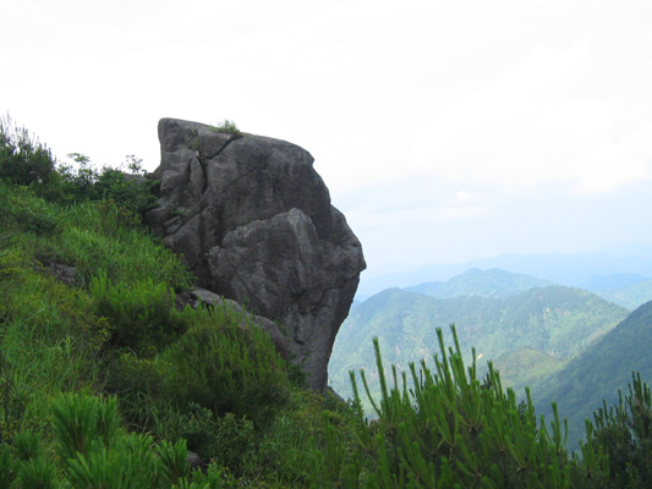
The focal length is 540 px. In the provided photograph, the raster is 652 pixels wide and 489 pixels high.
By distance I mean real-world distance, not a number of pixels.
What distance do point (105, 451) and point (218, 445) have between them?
14.4ft

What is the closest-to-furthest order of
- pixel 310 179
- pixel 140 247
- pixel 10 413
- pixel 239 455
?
1. pixel 10 413
2. pixel 239 455
3. pixel 140 247
4. pixel 310 179

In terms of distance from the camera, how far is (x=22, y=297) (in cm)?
738

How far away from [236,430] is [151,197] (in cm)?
939

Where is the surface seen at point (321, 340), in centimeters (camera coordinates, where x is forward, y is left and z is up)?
(1452, 14, -260)

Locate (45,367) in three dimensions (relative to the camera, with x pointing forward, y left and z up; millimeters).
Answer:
(6155, 3240, -1422)

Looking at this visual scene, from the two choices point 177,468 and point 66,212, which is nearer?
point 177,468

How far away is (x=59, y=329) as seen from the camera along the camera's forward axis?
23.3 feet

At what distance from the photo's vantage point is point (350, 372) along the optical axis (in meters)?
3.55

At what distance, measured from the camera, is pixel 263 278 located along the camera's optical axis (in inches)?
524

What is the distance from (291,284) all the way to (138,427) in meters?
7.91

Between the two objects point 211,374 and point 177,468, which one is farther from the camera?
point 211,374

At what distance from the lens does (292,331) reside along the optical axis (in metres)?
14.0

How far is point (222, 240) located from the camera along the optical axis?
1359 cm

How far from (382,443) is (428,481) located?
1.08ft

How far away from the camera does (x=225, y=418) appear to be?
233 inches

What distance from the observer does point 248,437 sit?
19.5ft

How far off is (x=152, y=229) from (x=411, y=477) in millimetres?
11752

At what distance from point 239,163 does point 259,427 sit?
8.87 m

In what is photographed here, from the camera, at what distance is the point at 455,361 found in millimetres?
3488

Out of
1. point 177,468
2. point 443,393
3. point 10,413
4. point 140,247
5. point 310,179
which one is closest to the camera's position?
point 177,468

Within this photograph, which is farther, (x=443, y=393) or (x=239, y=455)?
(x=239, y=455)

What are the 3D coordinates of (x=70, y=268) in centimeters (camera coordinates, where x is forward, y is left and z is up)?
(980, 470, -44)
